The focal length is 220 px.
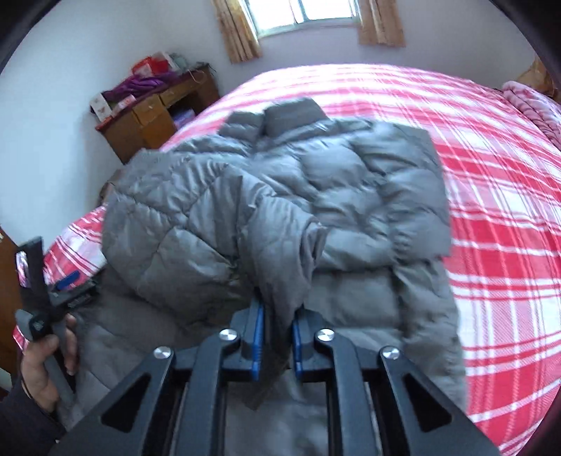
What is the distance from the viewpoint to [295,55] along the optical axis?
1.241m

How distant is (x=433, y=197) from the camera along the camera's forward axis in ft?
0.430

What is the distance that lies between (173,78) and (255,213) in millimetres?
1732

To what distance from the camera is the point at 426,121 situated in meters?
0.252

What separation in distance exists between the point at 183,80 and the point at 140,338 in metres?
1.837

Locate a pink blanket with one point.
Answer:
(533, 105)

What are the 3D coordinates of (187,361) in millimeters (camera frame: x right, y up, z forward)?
(-31, -44, 64)

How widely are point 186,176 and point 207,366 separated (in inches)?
5.54

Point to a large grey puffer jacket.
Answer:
(280,196)

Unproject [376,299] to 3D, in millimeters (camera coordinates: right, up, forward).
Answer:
(63, -37, 118)

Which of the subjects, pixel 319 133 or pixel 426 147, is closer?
pixel 426 147

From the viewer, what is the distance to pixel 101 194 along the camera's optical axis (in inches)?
45.43

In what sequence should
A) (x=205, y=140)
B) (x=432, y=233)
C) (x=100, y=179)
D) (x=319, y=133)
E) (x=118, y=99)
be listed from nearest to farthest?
(x=432, y=233) → (x=319, y=133) → (x=205, y=140) → (x=118, y=99) → (x=100, y=179)

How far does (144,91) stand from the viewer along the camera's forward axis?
992 millimetres

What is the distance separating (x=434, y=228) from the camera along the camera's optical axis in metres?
0.121

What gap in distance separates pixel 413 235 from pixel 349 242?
4.7cm

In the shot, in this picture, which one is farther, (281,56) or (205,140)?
(281,56)

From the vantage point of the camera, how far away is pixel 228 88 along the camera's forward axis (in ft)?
5.311

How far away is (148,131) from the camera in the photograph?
3.643ft
